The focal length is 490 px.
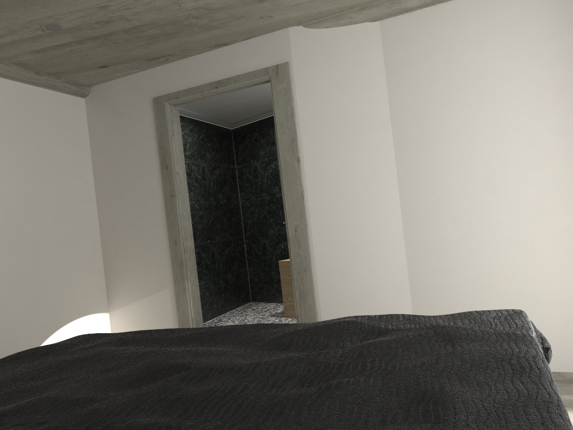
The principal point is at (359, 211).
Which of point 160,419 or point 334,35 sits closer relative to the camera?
point 160,419

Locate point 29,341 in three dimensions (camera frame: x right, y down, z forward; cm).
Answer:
(-274, 108, 405)

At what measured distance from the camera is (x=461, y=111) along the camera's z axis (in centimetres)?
354

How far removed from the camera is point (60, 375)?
1.76m

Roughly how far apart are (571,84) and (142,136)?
12.3 ft

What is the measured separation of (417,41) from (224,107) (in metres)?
3.65

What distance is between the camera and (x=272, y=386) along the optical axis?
1.39 m

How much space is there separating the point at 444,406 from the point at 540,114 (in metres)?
2.71

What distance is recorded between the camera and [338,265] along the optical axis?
3.90 metres

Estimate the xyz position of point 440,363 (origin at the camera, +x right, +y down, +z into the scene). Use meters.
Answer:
(0.22, 0.42, 1.36)

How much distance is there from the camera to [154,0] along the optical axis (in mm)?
3232

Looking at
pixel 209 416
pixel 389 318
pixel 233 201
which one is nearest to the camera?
pixel 209 416

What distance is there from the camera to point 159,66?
452cm

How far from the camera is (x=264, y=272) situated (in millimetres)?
7588

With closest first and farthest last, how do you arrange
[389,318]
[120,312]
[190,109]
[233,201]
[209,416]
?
[209,416]
[389,318]
[120,312]
[190,109]
[233,201]

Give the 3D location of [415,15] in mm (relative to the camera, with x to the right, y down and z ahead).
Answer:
(417, -1458, 3651)

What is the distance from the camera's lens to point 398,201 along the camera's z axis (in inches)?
148

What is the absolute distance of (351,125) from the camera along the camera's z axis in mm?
3842

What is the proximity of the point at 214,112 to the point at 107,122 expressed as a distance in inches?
79.6

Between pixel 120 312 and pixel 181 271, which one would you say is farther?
pixel 120 312

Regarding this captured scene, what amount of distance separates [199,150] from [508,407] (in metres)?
6.49

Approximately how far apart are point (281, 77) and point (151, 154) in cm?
156

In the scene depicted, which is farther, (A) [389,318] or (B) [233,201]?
(B) [233,201]
